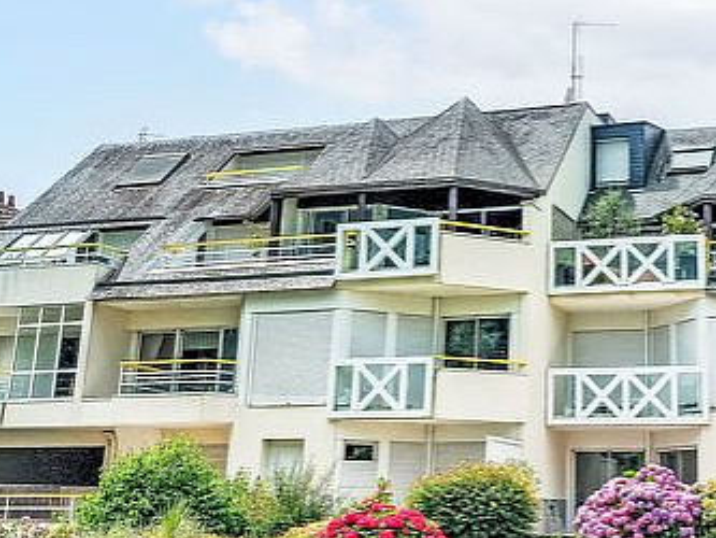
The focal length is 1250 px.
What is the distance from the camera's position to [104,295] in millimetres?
30426

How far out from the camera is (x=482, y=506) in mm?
22029

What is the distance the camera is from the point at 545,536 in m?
23.9

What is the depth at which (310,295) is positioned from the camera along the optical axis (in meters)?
27.8

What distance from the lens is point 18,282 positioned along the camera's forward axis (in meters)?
31.6

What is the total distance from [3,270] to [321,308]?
352 inches

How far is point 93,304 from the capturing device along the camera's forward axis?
30735 millimetres

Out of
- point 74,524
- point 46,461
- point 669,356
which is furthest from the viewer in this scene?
point 46,461

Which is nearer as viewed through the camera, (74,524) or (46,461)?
(74,524)

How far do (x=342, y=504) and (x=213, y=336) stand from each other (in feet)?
23.5

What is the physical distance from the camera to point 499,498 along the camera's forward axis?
872 inches

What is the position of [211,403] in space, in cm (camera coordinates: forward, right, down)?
(2858, -316, 294)

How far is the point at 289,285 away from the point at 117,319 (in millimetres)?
5526

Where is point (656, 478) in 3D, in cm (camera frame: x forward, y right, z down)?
(2132, 513, 362)

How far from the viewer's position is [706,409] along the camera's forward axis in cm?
2525

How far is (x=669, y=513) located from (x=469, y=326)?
8.17 metres

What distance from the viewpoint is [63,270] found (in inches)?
1225

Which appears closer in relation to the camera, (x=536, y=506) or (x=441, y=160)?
(x=536, y=506)

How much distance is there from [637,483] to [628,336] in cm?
703

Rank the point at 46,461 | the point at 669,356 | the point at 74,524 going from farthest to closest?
the point at 46,461 > the point at 669,356 > the point at 74,524

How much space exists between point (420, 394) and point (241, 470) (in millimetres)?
3922

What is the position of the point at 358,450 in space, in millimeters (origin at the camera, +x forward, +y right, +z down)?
(27044, 35, 3832)
